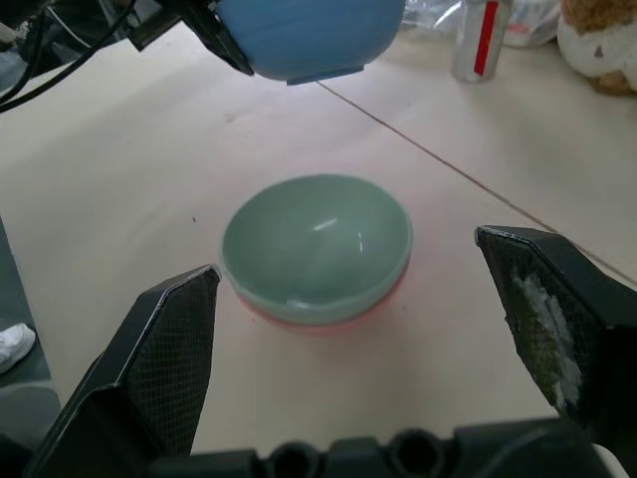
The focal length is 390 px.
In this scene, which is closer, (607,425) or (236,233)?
(607,425)

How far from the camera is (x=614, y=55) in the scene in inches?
15.12

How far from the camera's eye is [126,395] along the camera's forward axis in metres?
0.06

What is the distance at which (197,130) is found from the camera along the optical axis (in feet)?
1.49

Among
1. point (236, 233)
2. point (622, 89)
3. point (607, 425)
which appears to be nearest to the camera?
point (607, 425)

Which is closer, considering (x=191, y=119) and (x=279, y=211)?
(x=279, y=211)

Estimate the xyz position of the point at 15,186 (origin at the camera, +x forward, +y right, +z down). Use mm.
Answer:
(415, -319, -56)

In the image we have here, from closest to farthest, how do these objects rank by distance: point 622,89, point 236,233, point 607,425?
point 607,425, point 236,233, point 622,89

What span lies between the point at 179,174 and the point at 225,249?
0.17m

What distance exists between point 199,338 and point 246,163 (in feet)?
1.14

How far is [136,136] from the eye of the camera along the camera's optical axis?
0.45 metres

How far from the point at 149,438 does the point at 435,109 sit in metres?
0.46

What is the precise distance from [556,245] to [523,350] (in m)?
0.02

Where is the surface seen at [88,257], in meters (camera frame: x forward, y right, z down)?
(0.348, -0.201, 0.017)

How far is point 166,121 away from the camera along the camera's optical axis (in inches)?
18.35

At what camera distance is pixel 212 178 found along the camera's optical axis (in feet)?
1.31

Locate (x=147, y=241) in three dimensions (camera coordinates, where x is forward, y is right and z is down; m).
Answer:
(0.352, -0.149, 0.003)

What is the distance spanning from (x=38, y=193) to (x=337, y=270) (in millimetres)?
336

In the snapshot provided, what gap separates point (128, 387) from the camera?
0.06 meters

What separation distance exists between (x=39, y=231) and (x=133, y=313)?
1.250ft

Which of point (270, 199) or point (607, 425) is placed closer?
point (607, 425)

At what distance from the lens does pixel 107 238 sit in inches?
14.17

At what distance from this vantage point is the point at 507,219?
34.0cm
